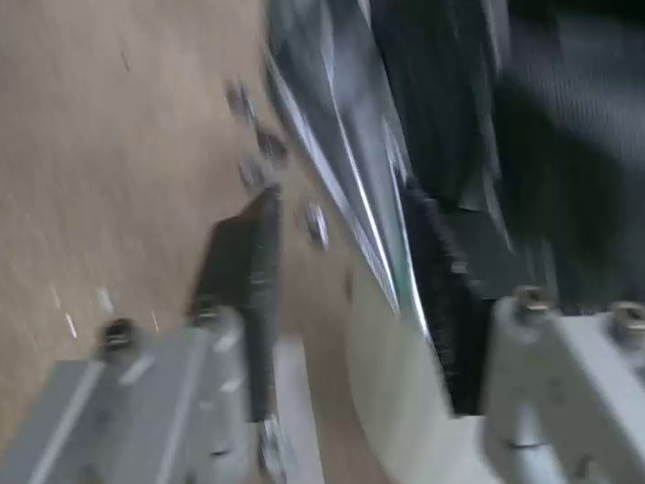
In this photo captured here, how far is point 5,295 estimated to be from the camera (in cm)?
39.4

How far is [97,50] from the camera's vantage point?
22.23 inches

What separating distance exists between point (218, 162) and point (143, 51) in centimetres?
16.4

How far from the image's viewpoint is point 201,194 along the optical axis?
0.580 m

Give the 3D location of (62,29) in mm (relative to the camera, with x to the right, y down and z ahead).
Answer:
(-339, -207, 545)

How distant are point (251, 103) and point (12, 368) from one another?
450 millimetres

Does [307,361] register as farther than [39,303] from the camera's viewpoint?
Yes

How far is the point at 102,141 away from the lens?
51.7 cm

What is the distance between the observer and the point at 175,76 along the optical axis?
63.2 centimetres

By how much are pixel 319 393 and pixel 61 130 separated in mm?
395

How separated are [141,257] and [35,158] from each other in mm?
137

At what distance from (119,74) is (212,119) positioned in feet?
0.446

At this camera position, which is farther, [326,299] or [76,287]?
[326,299]

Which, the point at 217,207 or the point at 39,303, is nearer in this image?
the point at 39,303

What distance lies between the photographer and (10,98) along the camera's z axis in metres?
0.468

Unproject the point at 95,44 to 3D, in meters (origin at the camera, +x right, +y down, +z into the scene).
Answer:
(-0.305, -0.198, 0.567)

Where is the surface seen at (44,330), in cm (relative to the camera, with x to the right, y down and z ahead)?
(-26.0, 6.3, 40.4)

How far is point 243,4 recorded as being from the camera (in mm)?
812

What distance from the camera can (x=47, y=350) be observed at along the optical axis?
0.399 meters

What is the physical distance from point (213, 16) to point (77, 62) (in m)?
0.265

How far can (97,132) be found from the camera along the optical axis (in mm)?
517
